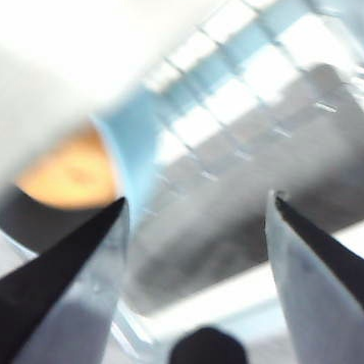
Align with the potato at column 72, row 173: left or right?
left
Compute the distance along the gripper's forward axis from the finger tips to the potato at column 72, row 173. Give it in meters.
0.056 m
